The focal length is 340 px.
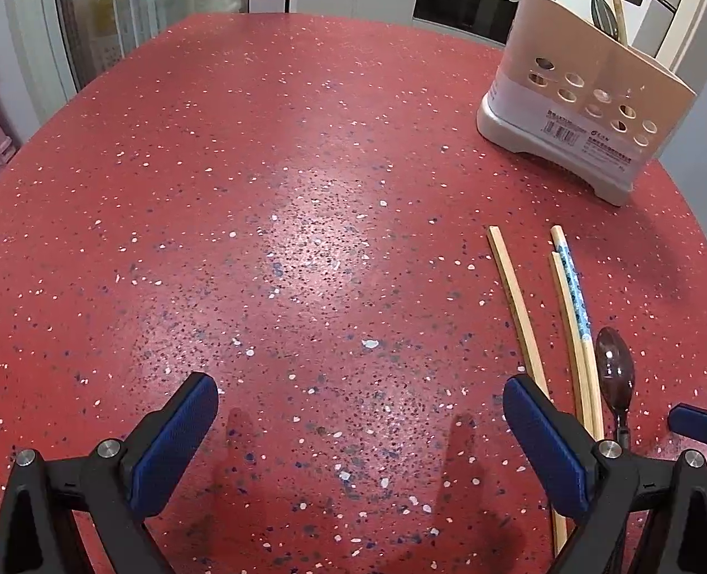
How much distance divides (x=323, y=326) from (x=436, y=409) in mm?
60

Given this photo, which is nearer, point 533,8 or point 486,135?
point 533,8

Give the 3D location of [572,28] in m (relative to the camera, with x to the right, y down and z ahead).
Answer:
(0.144, -0.170, 0.143)

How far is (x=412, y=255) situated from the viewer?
0.574ft

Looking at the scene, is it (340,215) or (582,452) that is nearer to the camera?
(582,452)

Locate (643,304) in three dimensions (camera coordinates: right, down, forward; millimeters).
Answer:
(202, 14, 178)

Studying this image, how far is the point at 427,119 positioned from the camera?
0.253 metres

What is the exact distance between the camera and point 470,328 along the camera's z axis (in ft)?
0.510

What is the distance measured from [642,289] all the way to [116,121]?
44.6 cm

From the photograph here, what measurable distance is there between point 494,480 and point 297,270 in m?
0.130

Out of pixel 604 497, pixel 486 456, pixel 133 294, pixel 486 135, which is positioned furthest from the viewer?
pixel 486 135

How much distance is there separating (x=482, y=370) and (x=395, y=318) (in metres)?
0.047

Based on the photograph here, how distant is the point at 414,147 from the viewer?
228 mm

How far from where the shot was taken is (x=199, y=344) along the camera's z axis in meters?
0.137

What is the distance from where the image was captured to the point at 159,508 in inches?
2.49

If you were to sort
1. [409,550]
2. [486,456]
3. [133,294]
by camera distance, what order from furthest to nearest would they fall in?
[133,294]
[486,456]
[409,550]

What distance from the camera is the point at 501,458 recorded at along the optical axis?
12.4 cm

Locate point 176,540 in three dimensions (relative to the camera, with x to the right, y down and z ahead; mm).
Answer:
(-68, 97, 92)

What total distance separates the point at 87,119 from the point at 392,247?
31.3 cm

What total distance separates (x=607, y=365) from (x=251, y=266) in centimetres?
19.4

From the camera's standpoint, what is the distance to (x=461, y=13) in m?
1.343

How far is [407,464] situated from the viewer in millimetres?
121
